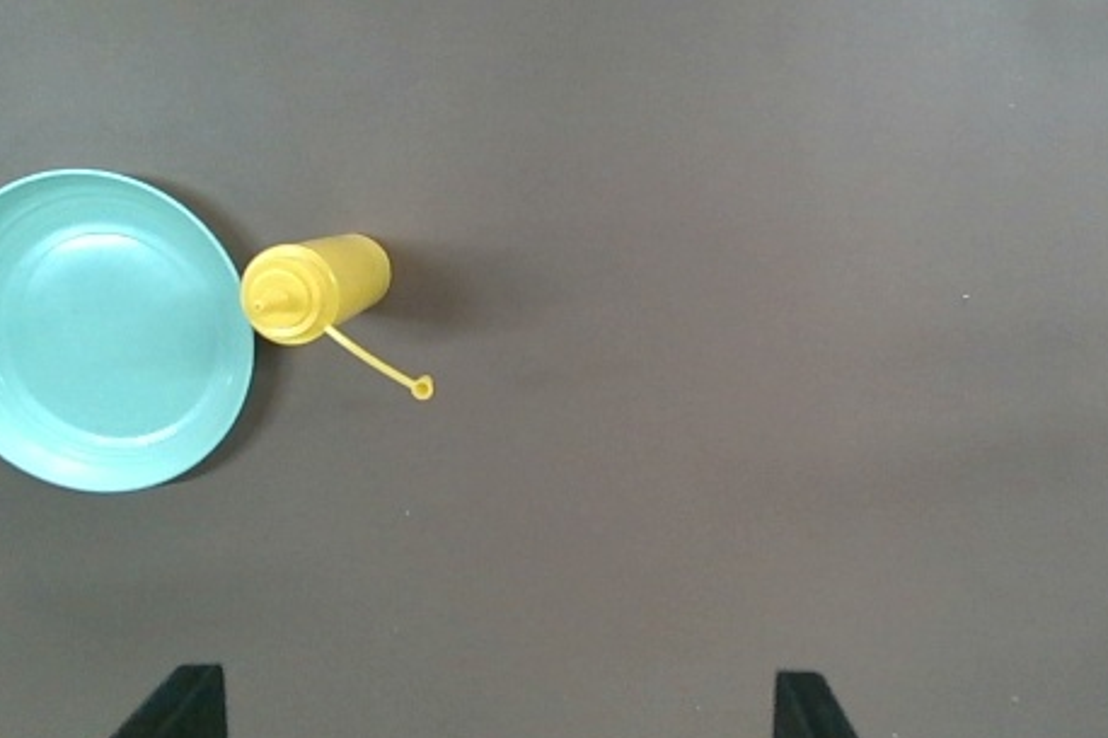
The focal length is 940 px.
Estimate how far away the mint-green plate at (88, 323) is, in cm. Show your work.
True size ≈ 19.9 cm
Edges: (48, 172), (130, 491)
Size in pixels = √((130 - 48)² + (491 - 172)²) = 329 px
Depth = focal length × true size / size in pixels = 940 × 19.9 / 329 = 56.9 cm
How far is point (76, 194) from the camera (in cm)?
56.1
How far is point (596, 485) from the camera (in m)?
0.605
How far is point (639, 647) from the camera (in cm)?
62.6
